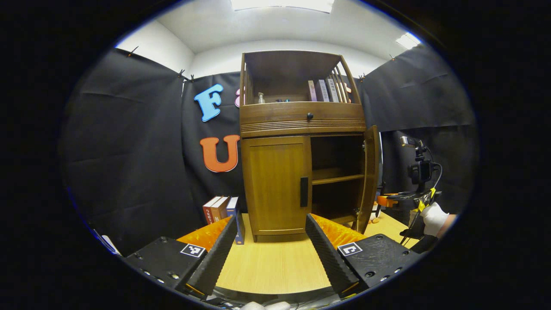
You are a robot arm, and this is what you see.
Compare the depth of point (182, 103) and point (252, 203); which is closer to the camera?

Point (252, 203).

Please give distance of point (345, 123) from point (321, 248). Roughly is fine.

54 centimetres.

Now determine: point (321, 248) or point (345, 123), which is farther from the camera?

Point (345, 123).

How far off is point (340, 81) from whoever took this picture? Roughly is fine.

64 centimetres.

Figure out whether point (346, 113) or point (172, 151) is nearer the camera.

Point (346, 113).

